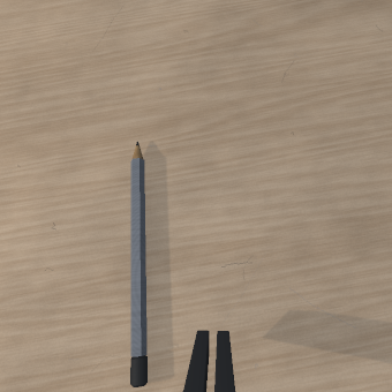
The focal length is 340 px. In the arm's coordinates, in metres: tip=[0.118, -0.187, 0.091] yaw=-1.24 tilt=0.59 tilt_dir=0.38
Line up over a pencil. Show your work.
Pencil: at (139, 273)
Going straight down, the gripper lands at: (215, 337)
Gap right in the image ~ -0.039 m
Gap up in the image ~ 0.029 m
Image right, in the arm's axes = (cos(yaw), sin(yaw)) = (cos(-1.24), sin(-1.24)) = (0.325, -0.946)
Image up, in the arm's axes = (-sin(yaw), cos(yaw)) = (0.946, 0.325)
Move = gap right * image right + gap up * image up = -0.039 * (0.325, -0.946) + 0.029 * (0.946, 0.325) = (0.015, 0.046) m
Target = tip + move = (0.118, -0.187) + (0.015, 0.046) = (0.133, -0.141) m
Distance to move = sqrt(0.015**2 + 0.046**2) = 0.048 m
Lined up before moving (within 0.02 m)? 0.048 >= 0.02, so no
